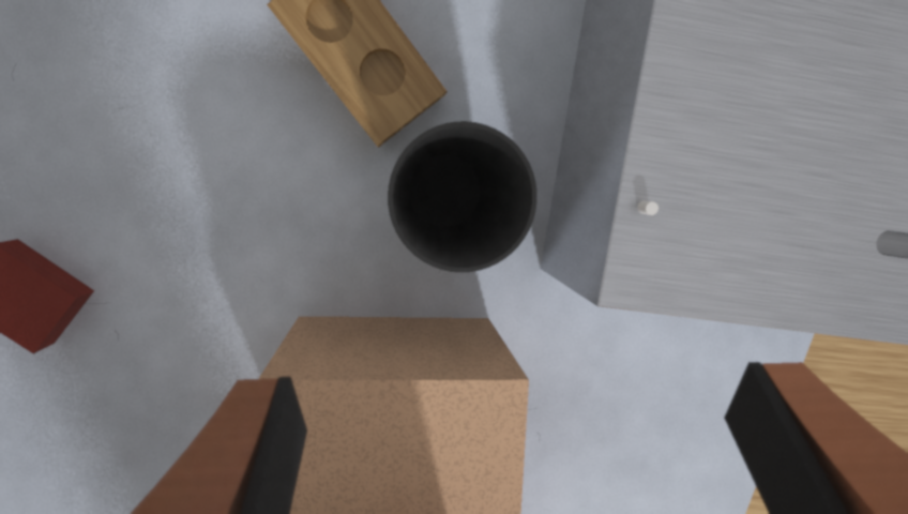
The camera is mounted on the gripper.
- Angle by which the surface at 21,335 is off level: 0 deg
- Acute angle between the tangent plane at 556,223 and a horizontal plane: 90 deg
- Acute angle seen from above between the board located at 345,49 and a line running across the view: 52 deg
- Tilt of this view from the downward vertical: 11 deg
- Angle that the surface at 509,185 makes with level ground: 85 deg
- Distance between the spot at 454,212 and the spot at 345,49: 8cm
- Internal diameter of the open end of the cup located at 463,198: 4cm
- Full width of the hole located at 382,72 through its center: 2cm
